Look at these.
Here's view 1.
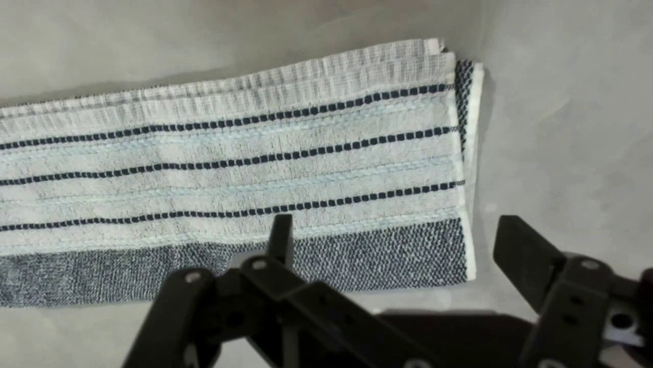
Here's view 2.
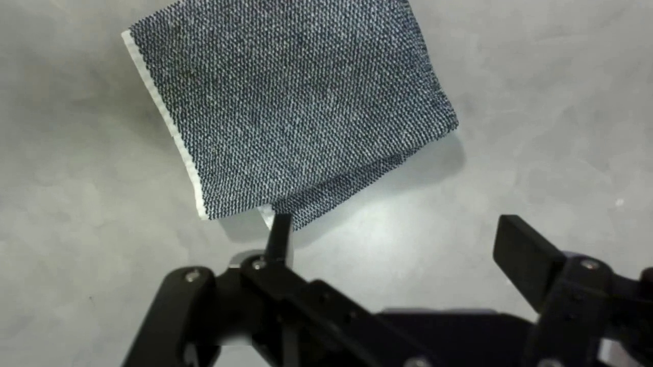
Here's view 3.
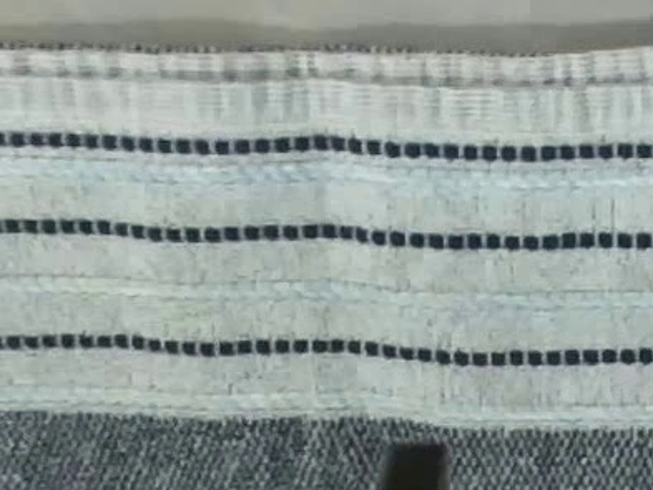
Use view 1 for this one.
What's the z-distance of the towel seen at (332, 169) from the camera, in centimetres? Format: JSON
{"estimate_cm": 26.0}
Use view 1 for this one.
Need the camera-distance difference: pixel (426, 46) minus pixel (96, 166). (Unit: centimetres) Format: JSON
{"estimate_cm": -4.6}
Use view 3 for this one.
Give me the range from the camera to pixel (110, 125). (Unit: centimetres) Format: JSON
{"estimate_cm": 39.6}
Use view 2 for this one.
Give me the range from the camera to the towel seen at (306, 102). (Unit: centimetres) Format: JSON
{"estimate_cm": 29.6}
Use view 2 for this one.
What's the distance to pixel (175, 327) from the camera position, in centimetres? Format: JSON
{"estimate_cm": 8.8}
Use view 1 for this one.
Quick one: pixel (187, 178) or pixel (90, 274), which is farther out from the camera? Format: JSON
{"estimate": "pixel (90, 274)"}
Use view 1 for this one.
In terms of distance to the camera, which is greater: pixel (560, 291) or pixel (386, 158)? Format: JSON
{"estimate": "pixel (386, 158)"}
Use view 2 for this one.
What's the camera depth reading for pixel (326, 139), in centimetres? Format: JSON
{"estimate_cm": 30.2}
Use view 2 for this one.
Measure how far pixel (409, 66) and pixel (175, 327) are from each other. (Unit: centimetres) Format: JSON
{"estimate_cm": 26.0}
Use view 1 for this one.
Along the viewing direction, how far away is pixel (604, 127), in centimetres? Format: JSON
{"estimate_cm": 25.3}
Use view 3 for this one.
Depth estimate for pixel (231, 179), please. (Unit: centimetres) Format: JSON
{"estimate_cm": 38.9}
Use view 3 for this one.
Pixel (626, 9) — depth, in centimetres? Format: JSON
{"estimate_cm": 36.5}
